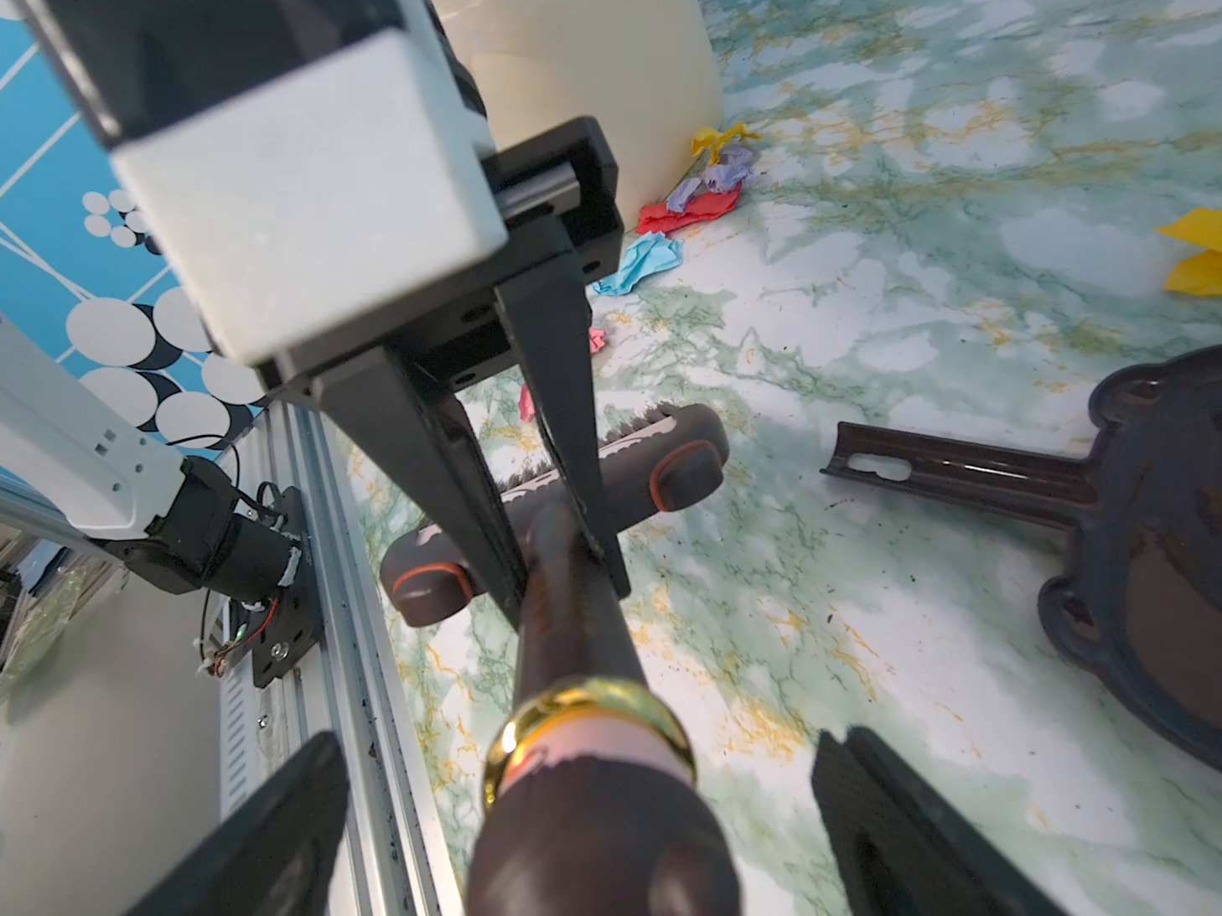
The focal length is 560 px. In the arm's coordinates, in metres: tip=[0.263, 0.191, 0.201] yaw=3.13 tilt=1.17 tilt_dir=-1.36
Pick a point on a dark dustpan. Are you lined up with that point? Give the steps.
Dark dustpan: pixel (1193, 601)
Spot straight below the gripper: (580, 756)
Gap right in the image: about 0.154 m
Gap up in the image: about 0.060 m
Image right, in the arm's axes = (cos(yaw), sin(yaw)) = (cos(3.13), sin(3.13)) = (-1.000, 0.012)
Image up, in the arm's axes = (-sin(yaw), cos(yaw)) = (-0.012, -1.000)
Move = gap right * image right + gap up * image up = 0.154 * (-1.000, 0.012) + 0.060 * (-0.012, -1.000) = (-0.155, -0.058) m
New position = tip + move = (0.263, 0.191) + (-0.155, -0.058) = (0.108, 0.133) m
Length of the move = sqrt((-0.155)^2 + (-0.058)^2) = 0.165 m
Lined up (within 0.02 m)? 0.165 >= 0.02, so no
